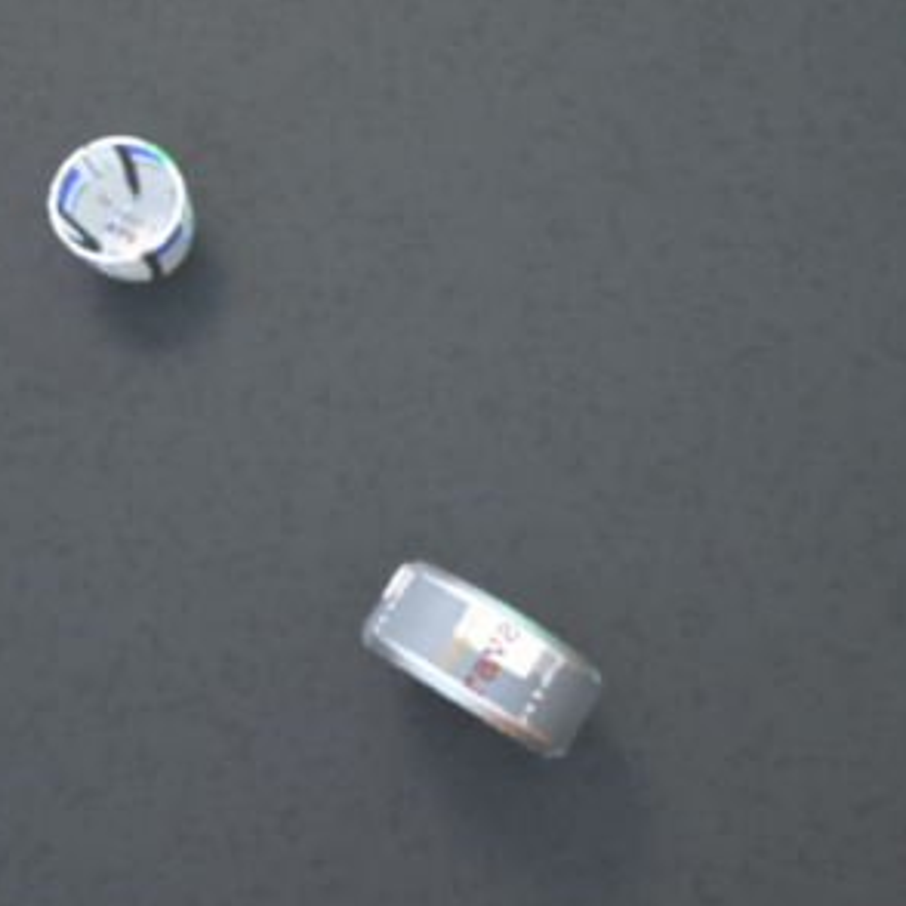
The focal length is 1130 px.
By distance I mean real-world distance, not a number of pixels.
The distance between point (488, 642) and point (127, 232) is 25.5 centimetres.
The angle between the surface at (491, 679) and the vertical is 78°.
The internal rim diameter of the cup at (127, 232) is 5.0 centimetres.
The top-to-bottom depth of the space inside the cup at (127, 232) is 3.5 centimetres.
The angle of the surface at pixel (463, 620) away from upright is 77°.
